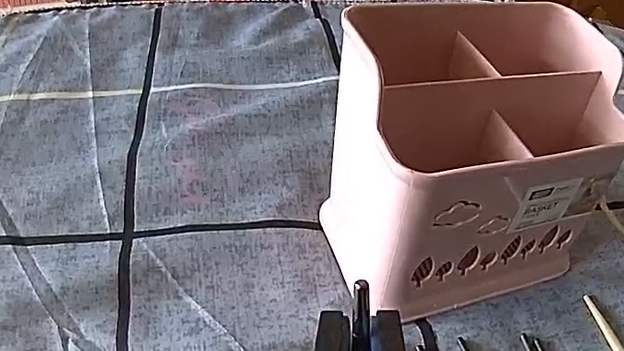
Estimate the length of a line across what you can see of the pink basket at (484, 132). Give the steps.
Physical size ≈ 17.1 cm
Opposite edges: (478, 3), (478, 300)
Size in pixels = 300 - 3 = 297 px
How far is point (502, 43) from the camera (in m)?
0.317
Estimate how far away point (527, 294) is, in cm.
33.0
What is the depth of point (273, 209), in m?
0.353
